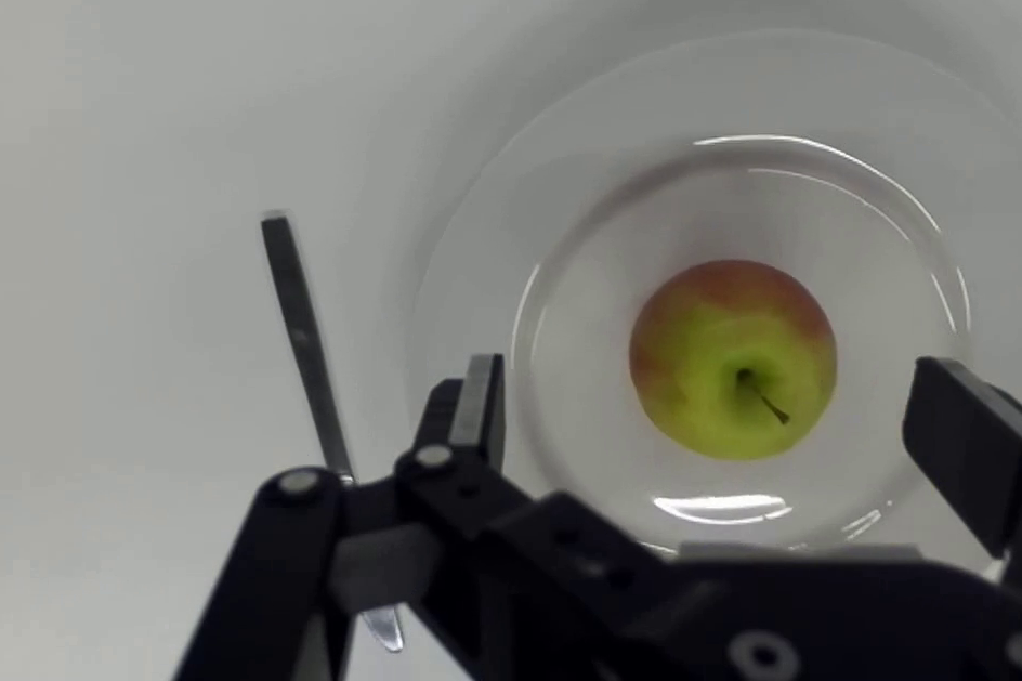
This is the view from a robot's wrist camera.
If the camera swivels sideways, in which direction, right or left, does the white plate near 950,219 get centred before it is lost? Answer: Right
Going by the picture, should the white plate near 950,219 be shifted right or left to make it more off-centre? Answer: Right
